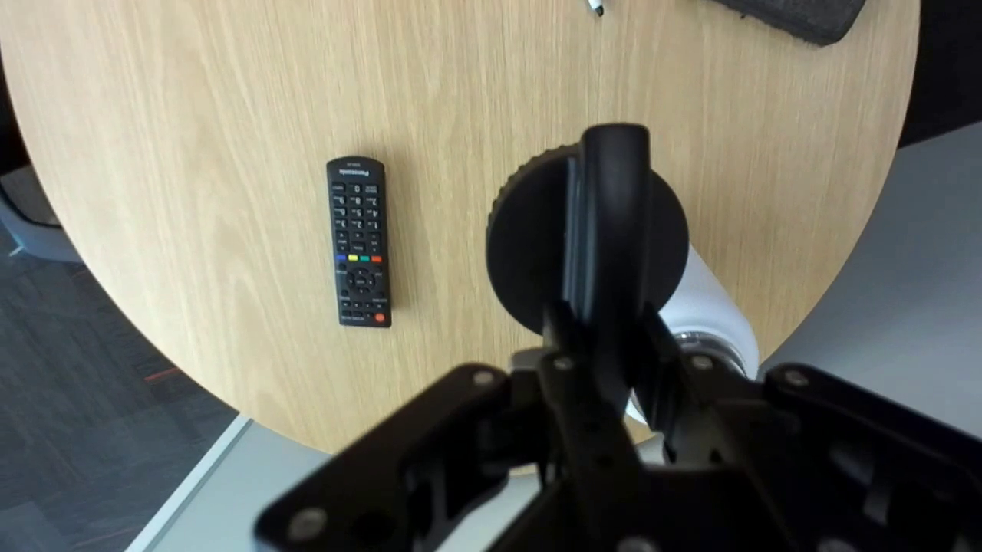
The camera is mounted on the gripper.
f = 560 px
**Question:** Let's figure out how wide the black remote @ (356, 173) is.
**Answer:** About 4.9 centimeters, judging by the image.

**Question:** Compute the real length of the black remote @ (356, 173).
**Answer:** close to 15.8 centimeters

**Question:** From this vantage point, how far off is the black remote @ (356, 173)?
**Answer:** 48.6 centimeters or so.

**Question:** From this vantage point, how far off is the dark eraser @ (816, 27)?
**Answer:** Looks like 41.5 centimeters.

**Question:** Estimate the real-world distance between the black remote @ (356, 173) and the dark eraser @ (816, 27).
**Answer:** Approximately 37.6 centimeters.

